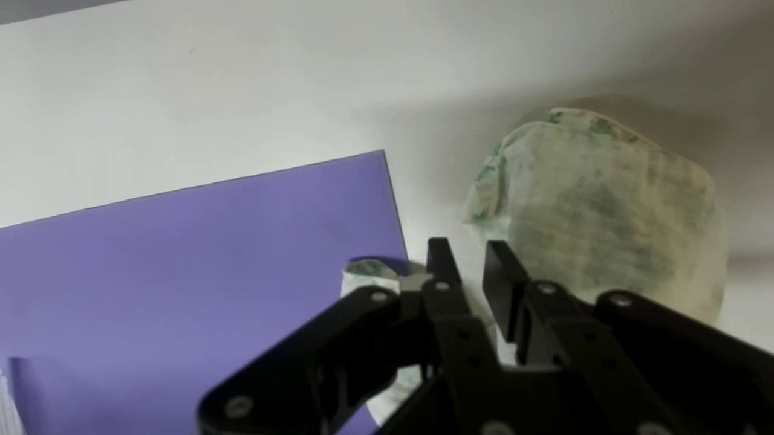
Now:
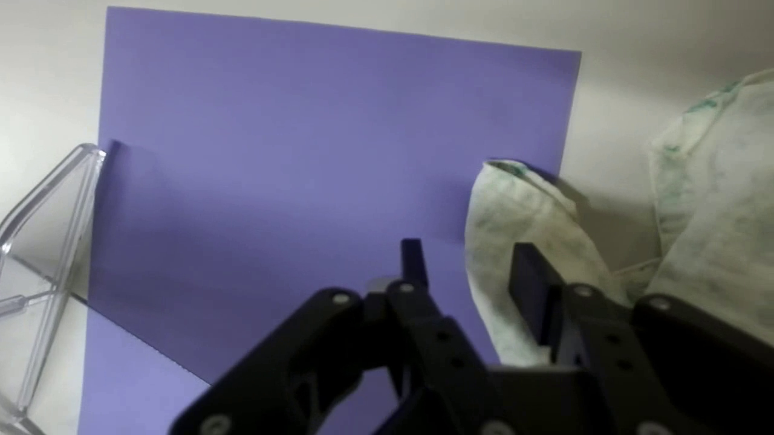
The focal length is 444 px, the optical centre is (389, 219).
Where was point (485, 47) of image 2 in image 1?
[298, 171]
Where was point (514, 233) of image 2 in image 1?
hidden
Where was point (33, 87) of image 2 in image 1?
out of view
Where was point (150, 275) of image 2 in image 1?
out of view
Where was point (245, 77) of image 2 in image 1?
[102, 264]
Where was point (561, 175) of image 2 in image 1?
[409, 258]
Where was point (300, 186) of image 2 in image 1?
[193, 342]
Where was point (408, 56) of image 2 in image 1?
[236, 200]
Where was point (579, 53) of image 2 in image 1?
[383, 151]
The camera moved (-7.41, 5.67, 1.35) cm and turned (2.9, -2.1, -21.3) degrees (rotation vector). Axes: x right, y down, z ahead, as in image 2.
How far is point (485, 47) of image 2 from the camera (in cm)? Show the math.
In image 1: (298, 171)
Lens distortion: small
With the camera's turn undone = (298, 171) rotated by (-2.9, 2.1, 21.3) degrees = (334, 167)
Disparity in x = 334 - 485 = -151 px
Pixels from centre = 334 - 389 = -55 px
Depth = (focal length × move right - pixels from centre × move ahead) / disparity = (444 × (-7.41) - (-55) × 1.35) / (-151) = (-3290.04 - (-74.25)) / (-151) = -3215.79 / (-151) = 21.3 cm
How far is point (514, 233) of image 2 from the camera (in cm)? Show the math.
In image 1: hidden, so can't triangulate
Estimated depth ≈ 19.9 cm
